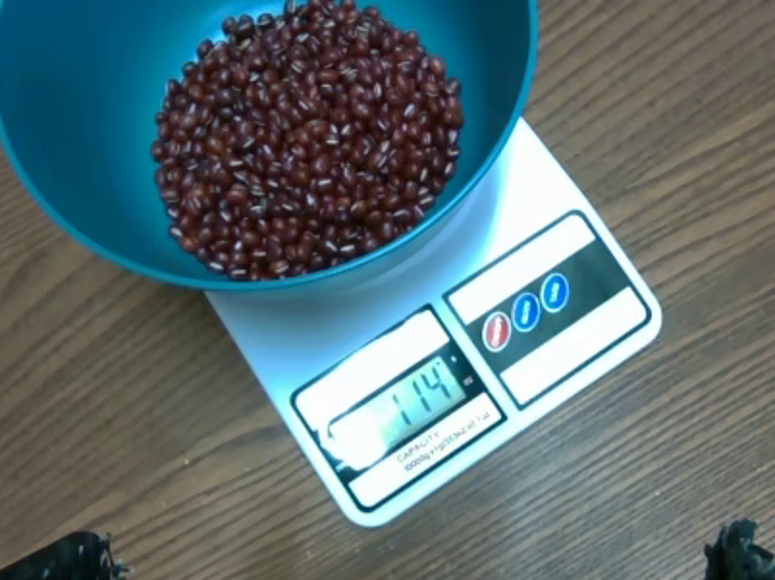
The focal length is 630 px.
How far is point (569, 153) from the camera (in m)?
0.286
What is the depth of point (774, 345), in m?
0.265
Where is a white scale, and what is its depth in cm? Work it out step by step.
Location: (413, 365)
Endpoints: (283, 417), (597, 213)
Size in pixels = √((597 - 283)² + (417 - 213)²) = 374 px
Real size ≈ 15.2 cm
Depth = focal length · real size / size in pixels = 630 · 15.2 / 374 = 25.6 cm
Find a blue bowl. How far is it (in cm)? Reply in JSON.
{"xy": [89, 56], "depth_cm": 22.1}
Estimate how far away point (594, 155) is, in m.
0.286
